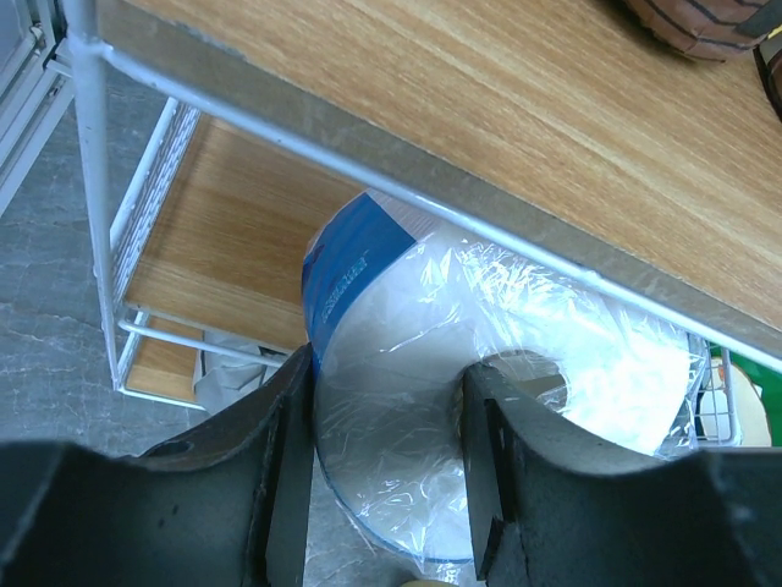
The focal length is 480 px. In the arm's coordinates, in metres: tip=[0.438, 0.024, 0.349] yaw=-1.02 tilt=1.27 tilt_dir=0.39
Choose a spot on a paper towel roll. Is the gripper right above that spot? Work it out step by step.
Paper towel roll: pixel (403, 314)
Going straight down, the gripper lands at: (392, 355)
Gap right in the picture ~ -0.012 m, after correcting for the viewing angle (in raw pixels, the point is right of the landing spot)
Gap up in the picture ~ 0.003 m
Picture right, in the arm's axes = (cos(yaw), sin(yaw)) = (cos(-1.02), sin(-1.02)) = (0.523, -0.852)
Picture up, in the arm's axes = (-sin(yaw), cos(yaw)) = (0.852, 0.523)
Move = gap right * picture right + gap up * picture up = -0.012 * (0.523, -0.852) + 0.003 * (0.852, 0.523) = (-0.004, 0.012) m
Goal = tip + move = (0.438, 0.024) + (-0.004, 0.012) = (0.434, 0.036) m
Distance to move = sqrt((-0.004)**2 + 0.012**2) = 0.013 m
Lined up (within 0.02 m)? 0.013 < 0.02, so yes
